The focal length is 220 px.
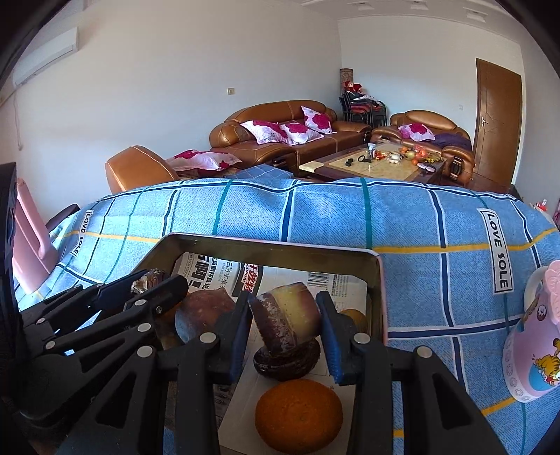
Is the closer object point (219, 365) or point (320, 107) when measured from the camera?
point (219, 365)

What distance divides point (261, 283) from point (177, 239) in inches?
3.82

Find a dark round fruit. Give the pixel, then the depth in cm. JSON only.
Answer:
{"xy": [287, 361], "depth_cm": 10.8}

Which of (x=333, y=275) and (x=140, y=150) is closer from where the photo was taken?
(x=333, y=275)

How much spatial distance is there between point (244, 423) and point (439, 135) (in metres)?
3.497

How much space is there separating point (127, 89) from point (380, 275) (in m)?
2.507

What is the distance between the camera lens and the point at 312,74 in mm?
2761

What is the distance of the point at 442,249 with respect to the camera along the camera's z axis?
0.163 metres

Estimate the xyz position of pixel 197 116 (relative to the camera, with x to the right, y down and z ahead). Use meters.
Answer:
(-0.959, -1.400, 1.994)

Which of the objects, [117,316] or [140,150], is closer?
[117,316]

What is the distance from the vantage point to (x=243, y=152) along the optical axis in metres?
1.794

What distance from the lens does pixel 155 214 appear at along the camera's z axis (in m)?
0.250

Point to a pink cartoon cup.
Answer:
(536, 336)

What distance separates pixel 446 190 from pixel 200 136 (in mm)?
2523

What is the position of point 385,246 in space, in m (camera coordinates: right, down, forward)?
(0.094, 0.005, 0.180)

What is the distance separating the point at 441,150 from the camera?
203.6 cm

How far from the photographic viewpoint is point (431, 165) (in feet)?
4.319

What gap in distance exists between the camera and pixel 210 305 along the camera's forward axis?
0.127m

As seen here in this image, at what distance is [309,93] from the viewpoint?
290.0 cm
